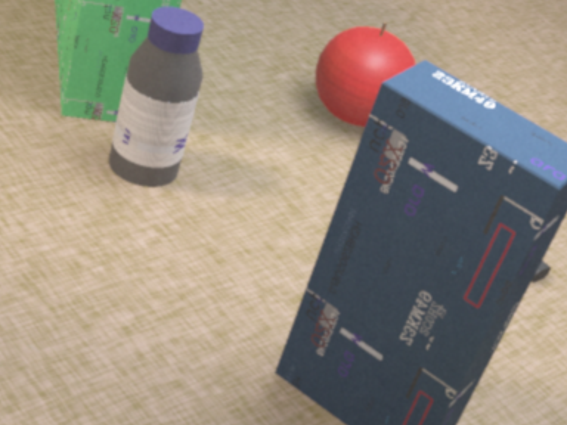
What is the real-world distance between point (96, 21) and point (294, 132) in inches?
6.48

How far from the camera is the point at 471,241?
0.501 m

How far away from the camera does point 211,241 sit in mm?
676

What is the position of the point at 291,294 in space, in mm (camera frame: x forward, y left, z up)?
(657, -5, -46)

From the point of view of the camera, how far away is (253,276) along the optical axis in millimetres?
660

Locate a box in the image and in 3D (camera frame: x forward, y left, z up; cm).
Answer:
(427, 260), at (51.8, -6.4, -2.1)

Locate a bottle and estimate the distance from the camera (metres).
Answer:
(158, 101), 0.665 metres

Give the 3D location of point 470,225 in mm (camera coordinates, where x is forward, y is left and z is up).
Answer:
(498, -80, -5)

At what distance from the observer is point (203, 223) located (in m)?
0.687

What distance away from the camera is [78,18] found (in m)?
0.695

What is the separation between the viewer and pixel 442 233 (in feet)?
1.668

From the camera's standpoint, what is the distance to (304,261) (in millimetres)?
684

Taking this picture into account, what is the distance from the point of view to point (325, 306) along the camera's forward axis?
564 mm

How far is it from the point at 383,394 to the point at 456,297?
7.5 cm
